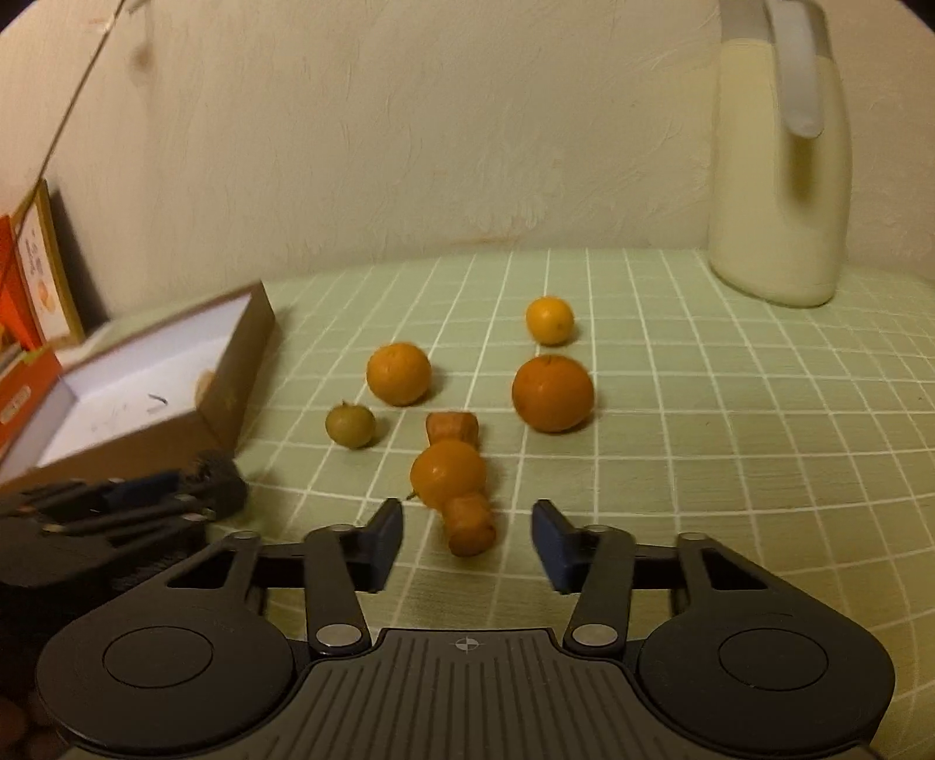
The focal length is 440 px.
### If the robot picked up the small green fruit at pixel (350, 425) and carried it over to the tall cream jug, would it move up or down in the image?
up

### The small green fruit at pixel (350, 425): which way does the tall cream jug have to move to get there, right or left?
left

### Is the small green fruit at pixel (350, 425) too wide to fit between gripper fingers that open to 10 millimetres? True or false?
true

